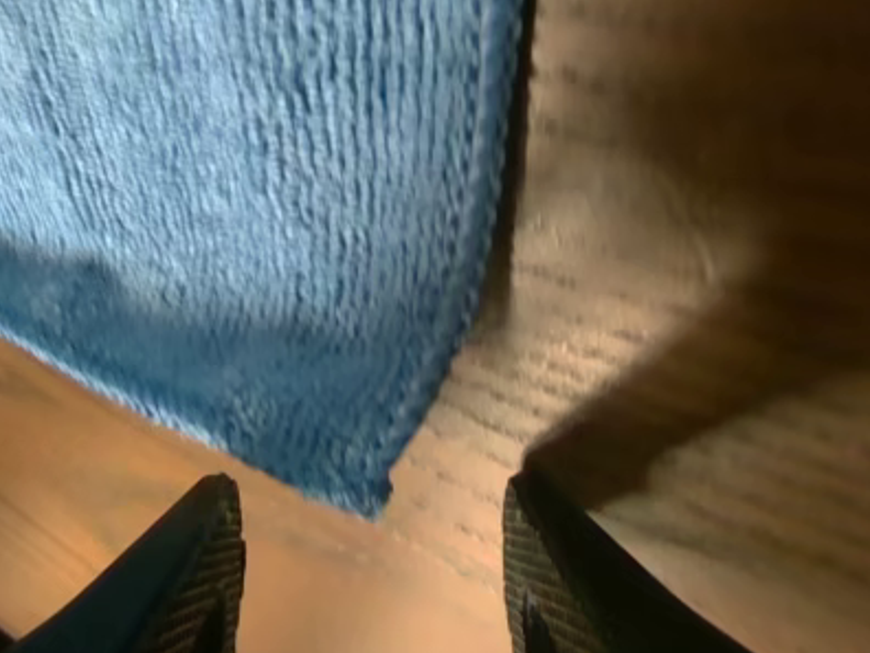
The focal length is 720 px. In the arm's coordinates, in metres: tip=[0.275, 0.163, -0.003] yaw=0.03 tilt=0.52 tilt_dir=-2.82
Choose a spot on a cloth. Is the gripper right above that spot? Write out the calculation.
Cloth: at (179, 161)
Spot straight below the gripper: (409, 460)
Offset right in the picture ≈ -0.034 m
Offset up in the picture ≈ 0.042 m
Picture right, in the arm's axes = (cos(yaw), sin(yaw)) = (cos(0.03), sin(0.03)) = (1.000, 0.030)
Picture up, in the arm's axes = (-sin(yaw), cos(yaw)) = (-0.030, 1.000)
Move = offset right * picture right + offset up * picture up = -0.034 * (1.000, 0.030) + 0.042 * (-0.030, 1.000) = (-0.035, 0.041) m
Goal = tip + move = (0.275, 0.163) + (-0.035, 0.041) = (0.240, 0.204) m
Distance to move = sqrt((-0.035)^2 + 0.041^2) = 0.054 m
Lined up (within 0.02 m)? 0.054 >= 0.02, so no
